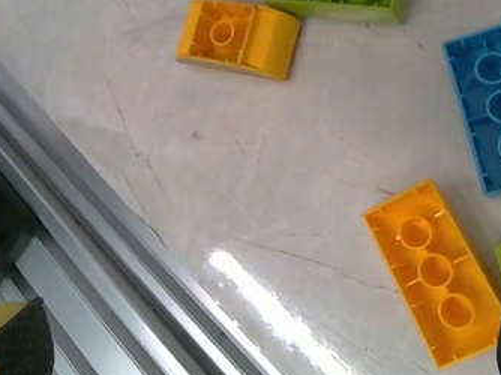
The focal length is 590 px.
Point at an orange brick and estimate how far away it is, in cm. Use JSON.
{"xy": [440, 272], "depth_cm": 22.4}
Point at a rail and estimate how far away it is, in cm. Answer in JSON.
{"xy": [51, 231], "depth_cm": 33.8}
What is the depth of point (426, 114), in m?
0.258
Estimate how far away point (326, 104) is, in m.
0.280
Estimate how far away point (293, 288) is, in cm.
26.7
